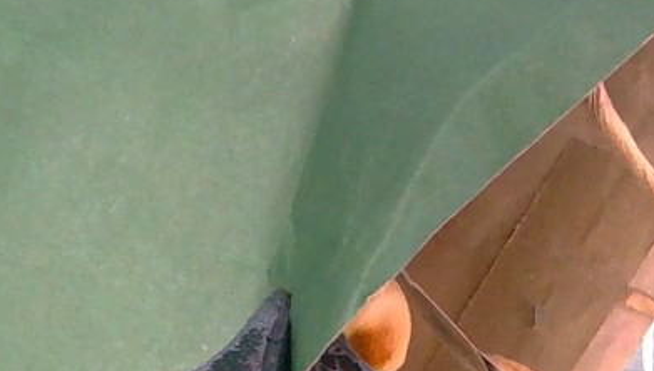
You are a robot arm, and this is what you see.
dist the surface at column 475, row 166 to the surface at column 56, row 102? Round it. Answer in a sentence.
The segment joining the surface at column 475, row 166 and the surface at column 56, row 102 has a length of 5 inches.

The surface at column 551, row 318 or the surface at column 229, row 203, farther from camera? Answer in a sentence.
Of the surface at column 551, row 318 and the surface at column 229, row 203, the one farther from the camera is the surface at column 551, row 318.

The surface at column 188, row 139 or the surface at column 561, row 81, farther from camera? Answer in a sentence.
Of the pair the surface at column 188, row 139 and the surface at column 561, row 81, the one farther out is the surface at column 188, row 139.

How far is the surface at column 475, row 166 from me, looking through this camera? Round it. Answer in a sentence.
In camera coordinates, the surface at column 475, row 166 has a depth of 5 inches.

I want to know how far the surface at column 56, row 102 is from the camera. Round it. Answer in a sentence.
The surface at column 56, row 102 lies at roughly 8 inches from the camera.

How long would a straight line from the surface at column 561, row 81 to the surface at column 551, row 318 be? Round it. Answer in a sentence.
distance from the surface at column 561, row 81 to the surface at column 551, row 318 is roughly 5 inches

depth from camera for the surface at column 111, row 284
Round it. Answer in a sentence.
The surface at column 111, row 284 is at a depth of 8 inches.

